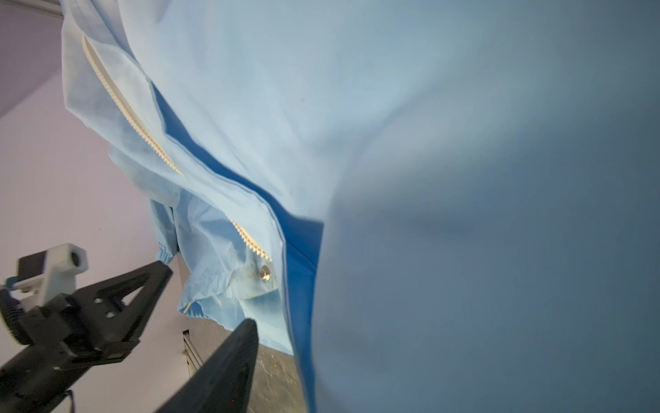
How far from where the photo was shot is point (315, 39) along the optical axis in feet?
0.206

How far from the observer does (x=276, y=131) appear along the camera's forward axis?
85 millimetres

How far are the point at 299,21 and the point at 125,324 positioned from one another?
0.334 m

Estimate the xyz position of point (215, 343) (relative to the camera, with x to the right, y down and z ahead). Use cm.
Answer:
(-20.1, 23.1, 39.5)

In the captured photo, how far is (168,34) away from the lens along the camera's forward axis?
0.099 meters

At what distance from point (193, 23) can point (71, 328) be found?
302 mm

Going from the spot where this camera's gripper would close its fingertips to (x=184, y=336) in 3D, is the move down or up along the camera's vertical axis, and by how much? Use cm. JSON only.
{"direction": "down", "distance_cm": 29.4}

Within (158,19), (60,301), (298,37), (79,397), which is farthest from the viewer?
(79,397)

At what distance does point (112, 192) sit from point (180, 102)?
61.4cm

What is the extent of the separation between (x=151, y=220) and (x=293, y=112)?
68.4cm

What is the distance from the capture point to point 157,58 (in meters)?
0.111

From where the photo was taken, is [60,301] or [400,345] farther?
[60,301]

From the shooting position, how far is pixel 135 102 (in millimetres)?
150

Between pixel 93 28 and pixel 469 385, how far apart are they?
11.74 inches

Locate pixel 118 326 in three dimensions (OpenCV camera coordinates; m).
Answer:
(-0.230, 0.127, 0.248)

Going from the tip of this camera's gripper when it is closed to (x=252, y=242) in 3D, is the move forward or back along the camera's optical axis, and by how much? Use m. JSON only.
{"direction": "forward", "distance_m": 0.070}

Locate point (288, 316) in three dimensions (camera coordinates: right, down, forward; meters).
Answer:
(-0.019, 0.048, 0.101)

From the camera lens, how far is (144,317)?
0.263 m

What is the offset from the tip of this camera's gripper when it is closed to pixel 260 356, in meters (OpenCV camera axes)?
(-0.080, 0.111, 0.161)

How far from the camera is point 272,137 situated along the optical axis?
0.288 feet

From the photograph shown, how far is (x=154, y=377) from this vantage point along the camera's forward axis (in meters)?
0.578

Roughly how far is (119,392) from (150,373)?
5.6 cm

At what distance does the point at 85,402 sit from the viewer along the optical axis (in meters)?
0.496

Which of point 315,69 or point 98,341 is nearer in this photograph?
point 315,69

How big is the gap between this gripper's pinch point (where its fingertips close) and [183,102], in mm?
121

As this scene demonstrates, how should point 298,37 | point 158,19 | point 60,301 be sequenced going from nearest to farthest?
point 298,37 → point 158,19 → point 60,301
